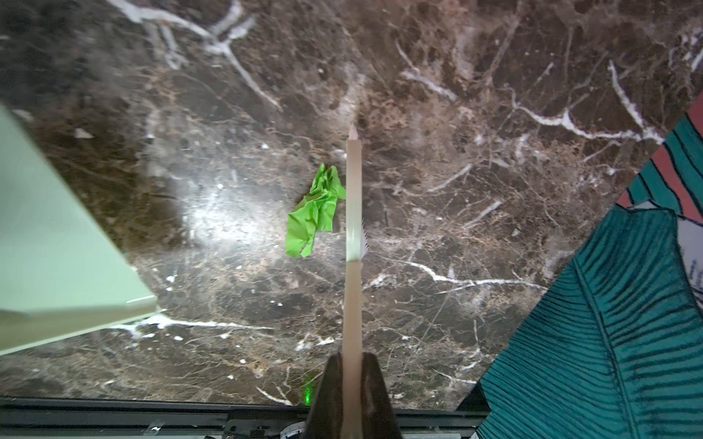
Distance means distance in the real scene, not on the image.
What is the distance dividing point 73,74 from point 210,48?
79 millimetres

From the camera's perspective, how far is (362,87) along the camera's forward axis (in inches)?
6.90

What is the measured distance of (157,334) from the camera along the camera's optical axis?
0.233m

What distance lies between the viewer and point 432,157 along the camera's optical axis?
0.679ft

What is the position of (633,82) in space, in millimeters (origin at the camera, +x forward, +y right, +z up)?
(210, 243, 117)

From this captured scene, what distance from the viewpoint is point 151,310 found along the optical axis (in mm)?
219

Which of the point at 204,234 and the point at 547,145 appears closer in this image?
the point at 204,234

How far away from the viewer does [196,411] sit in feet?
0.952

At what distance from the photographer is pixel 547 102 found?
8.04 inches

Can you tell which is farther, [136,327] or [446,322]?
[446,322]

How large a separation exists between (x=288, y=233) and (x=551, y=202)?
10.30 inches

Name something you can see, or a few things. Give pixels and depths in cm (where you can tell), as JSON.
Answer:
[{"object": "brush", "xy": [353, 212]}, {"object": "green scrap", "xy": [313, 212], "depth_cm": 20.6}]

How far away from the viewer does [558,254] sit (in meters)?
0.284

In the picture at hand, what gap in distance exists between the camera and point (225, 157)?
17.8 cm

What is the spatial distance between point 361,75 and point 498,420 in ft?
1.687

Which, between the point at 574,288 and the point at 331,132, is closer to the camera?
the point at 331,132

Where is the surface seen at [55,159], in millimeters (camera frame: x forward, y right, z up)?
(161, -192, 42)

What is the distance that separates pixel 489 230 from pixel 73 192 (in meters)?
0.345
